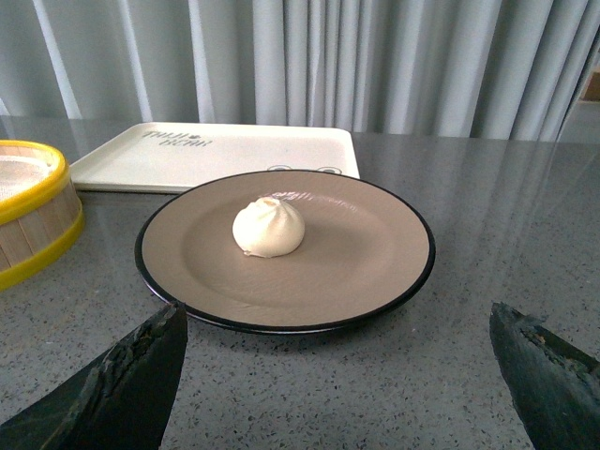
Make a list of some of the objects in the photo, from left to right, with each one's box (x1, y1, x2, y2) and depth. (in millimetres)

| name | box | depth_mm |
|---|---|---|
| yellow wooden basket | [0, 140, 83, 291] | 313 |
| gray curtain | [0, 0, 600, 142] | 630 |
| white tray | [71, 123, 359, 193] | 569 |
| brown plate | [135, 171, 435, 334] | 306 |

